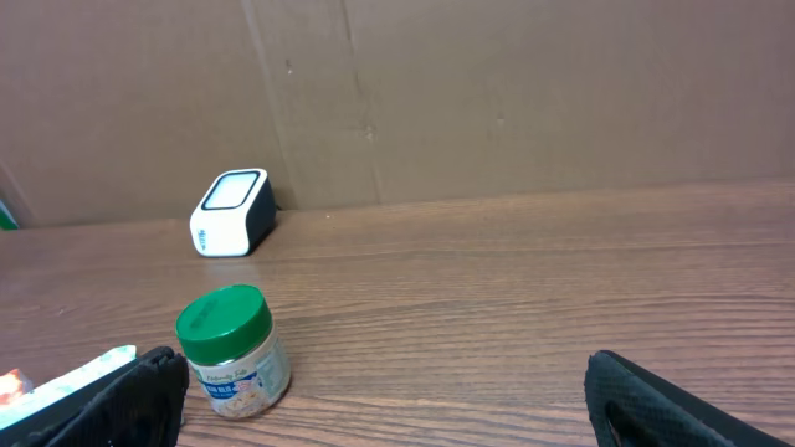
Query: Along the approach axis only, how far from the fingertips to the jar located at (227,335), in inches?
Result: It's 5.8 inches.
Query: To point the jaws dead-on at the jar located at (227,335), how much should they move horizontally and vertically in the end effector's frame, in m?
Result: Move 0.116 meters to the left and 0.117 meters down.
